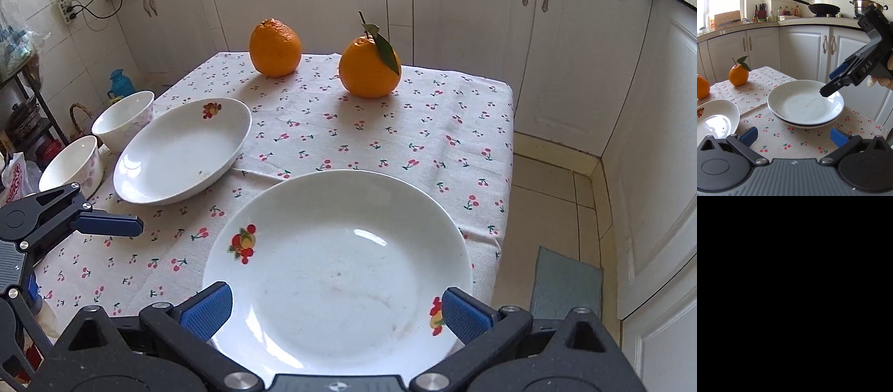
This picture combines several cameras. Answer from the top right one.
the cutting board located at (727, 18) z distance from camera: 94.4 cm
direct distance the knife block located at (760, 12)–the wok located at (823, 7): 89.0 cm
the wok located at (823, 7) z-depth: 73.0 cm
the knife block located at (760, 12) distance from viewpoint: 114.1 cm
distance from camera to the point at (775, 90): 28.9 cm
